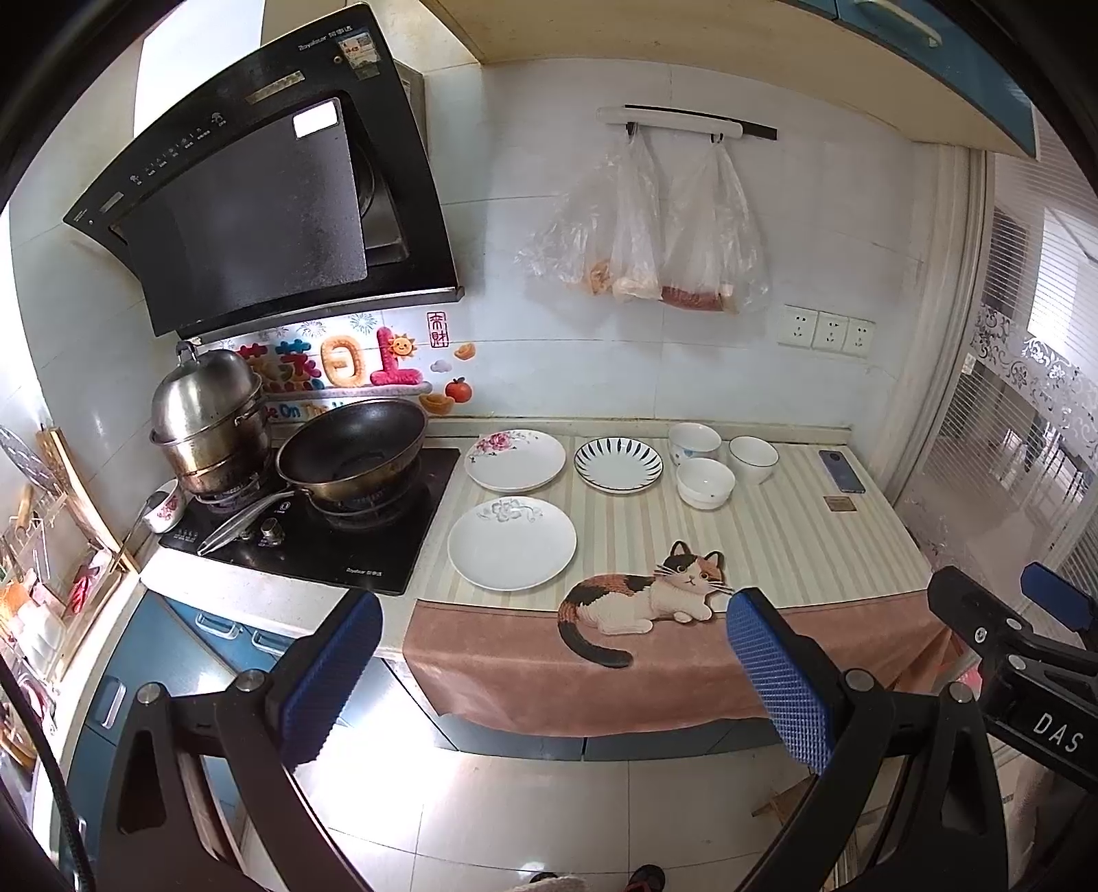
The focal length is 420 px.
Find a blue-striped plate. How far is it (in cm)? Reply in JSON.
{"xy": [617, 465], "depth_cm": 86.0}
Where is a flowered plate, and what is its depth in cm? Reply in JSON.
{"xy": [515, 460], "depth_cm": 88.2}
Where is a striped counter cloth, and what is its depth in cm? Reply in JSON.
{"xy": [788, 536], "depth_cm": 67.2}
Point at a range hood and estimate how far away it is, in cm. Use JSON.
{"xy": [261, 205], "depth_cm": 45.6}
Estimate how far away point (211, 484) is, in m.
0.664
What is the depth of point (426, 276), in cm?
66.9
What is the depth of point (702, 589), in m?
0.593
